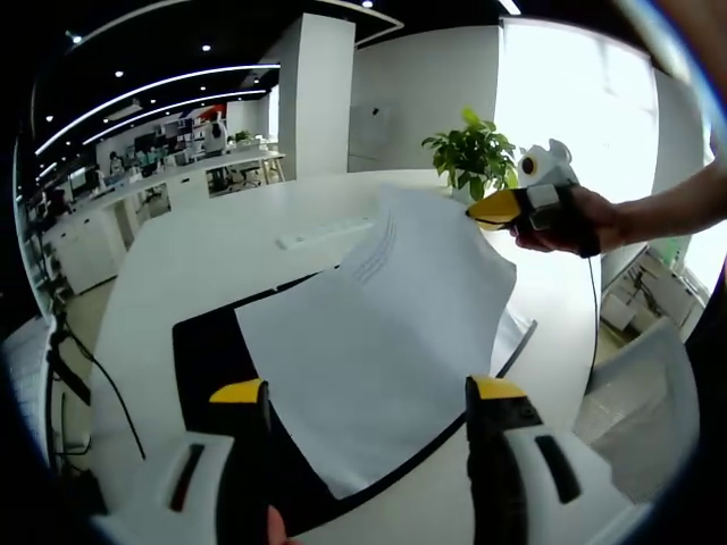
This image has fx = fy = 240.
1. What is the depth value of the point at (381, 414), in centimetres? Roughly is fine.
It's roughly 21 cm from the lens.
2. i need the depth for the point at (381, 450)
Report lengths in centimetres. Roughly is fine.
Looks like 18 cm.
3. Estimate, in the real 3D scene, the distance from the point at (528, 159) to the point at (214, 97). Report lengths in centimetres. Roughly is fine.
approx 756 cm
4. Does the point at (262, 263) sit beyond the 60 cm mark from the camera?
no
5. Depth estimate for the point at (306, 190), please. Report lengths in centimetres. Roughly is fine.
Somewhere near 86 cm.
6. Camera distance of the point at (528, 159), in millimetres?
Approximately 228 mm.
